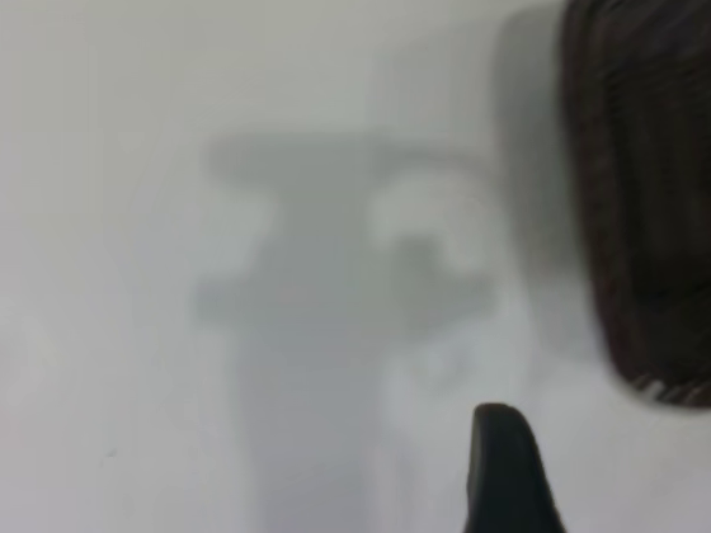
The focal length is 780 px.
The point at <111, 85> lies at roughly 17.1 in from the camera.
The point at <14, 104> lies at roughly 17.1 in from the camera.
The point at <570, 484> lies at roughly 17.6 in from the camera.
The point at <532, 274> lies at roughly 17.4 in from the camera.
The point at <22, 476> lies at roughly 17.5 in from the camera.
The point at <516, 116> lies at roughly 17.2 in from the camera.
